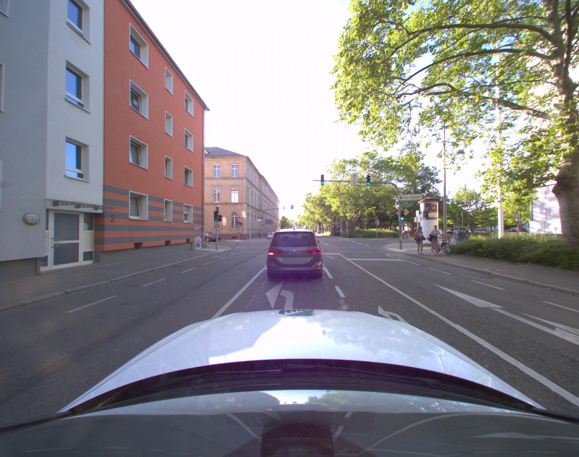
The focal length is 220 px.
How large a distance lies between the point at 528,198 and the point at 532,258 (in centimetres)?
442

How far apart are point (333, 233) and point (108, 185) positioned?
5454cm

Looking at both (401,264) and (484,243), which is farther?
(484,243)

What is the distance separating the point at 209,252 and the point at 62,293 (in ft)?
32.9

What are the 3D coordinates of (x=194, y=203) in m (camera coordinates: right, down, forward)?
(-7.85, -1.85, 17.24)

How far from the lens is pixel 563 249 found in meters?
7.47

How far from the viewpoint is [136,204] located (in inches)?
465

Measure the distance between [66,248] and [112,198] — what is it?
8.58 ft

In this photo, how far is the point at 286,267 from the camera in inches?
241

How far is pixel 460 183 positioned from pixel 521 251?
4249cm

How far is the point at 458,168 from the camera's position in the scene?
11.9 meters

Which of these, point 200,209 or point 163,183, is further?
point 200,209

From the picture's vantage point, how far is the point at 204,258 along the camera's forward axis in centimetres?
1262

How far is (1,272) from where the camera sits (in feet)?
20.1

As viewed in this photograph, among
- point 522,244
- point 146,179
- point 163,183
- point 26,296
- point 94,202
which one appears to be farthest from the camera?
point 163,183

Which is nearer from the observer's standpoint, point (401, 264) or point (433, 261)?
point (401, 264)

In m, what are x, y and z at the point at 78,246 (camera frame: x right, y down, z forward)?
(-8.58, 0.77, 8.64)

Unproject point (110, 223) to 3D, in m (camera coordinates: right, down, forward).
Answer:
(-8.08, -0.19, 9.57)

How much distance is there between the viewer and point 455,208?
38754 mm

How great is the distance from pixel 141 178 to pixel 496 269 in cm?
1673

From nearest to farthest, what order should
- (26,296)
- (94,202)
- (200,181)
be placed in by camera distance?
(26,296) < (94,202) < (200,181)

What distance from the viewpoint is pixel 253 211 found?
4141cm

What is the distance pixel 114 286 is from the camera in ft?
20.5
